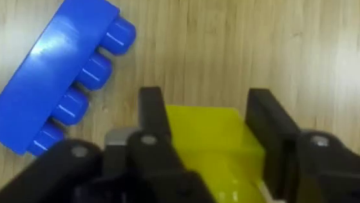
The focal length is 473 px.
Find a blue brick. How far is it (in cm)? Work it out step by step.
Position in the image: (52, 70)
Opposite edges: (11, 149), (110, 4)
Span in pixels = √((110 - 11)² + (149 - 4)²) = 176 px
Physical span ≈ 12.5 cm
Distance = focal length · physical span / span in pixels = 473 · 12.5 / 176 = 33.6 cm
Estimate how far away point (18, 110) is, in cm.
33.4
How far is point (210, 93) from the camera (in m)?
0.38
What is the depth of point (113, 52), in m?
0.35
